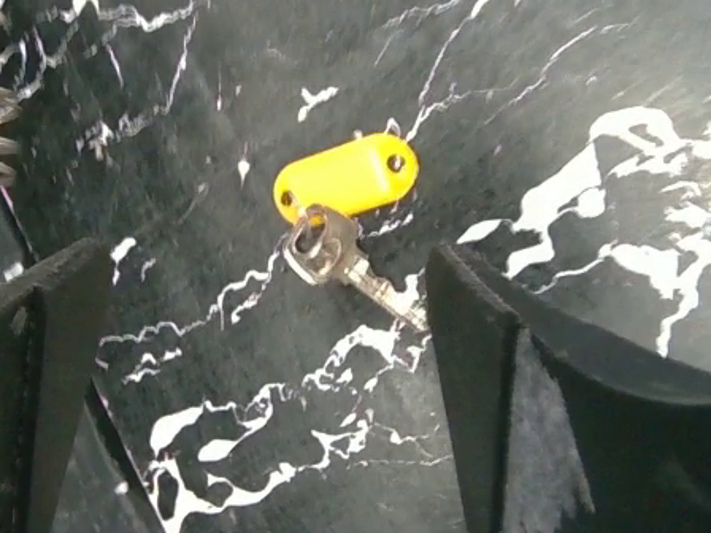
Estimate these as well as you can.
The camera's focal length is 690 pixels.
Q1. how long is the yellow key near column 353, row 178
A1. About 49 mm.

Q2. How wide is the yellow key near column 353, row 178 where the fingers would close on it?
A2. That'd be about 22 mm.

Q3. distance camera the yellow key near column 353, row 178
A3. Roughly 216 mm from the viewpoint.

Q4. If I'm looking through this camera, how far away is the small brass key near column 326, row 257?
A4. About 229 mm from the camera.

